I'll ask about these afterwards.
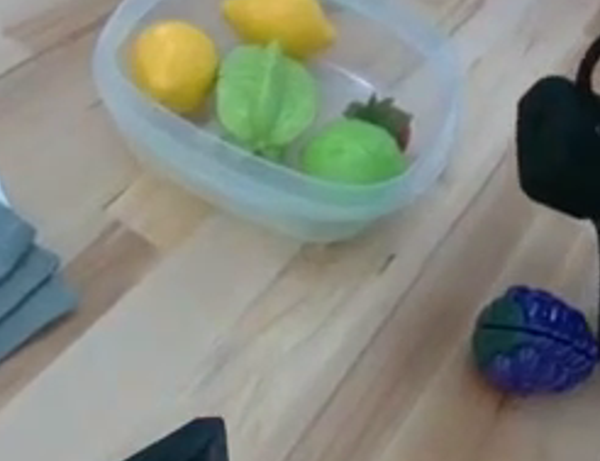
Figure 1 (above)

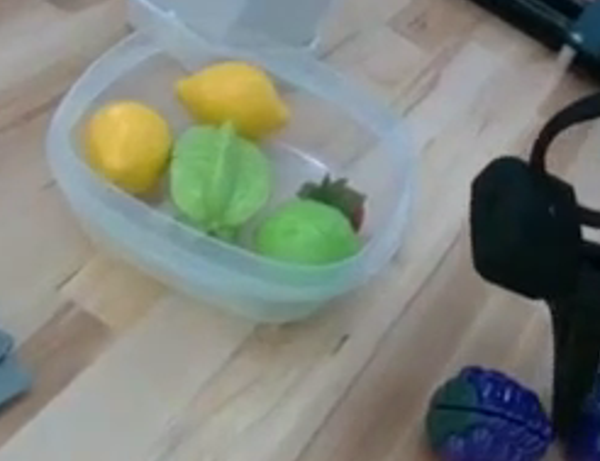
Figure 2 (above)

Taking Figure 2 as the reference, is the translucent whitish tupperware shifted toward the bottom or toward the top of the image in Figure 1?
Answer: Toward the top.
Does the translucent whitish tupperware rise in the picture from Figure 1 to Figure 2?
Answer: No.
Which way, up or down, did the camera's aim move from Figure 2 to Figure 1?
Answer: Down.
